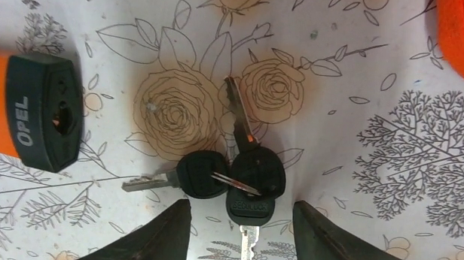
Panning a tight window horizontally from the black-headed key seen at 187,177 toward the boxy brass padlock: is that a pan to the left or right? left
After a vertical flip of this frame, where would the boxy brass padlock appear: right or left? left
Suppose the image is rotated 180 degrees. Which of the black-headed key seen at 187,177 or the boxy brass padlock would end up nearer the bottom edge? the boxy brass padlock
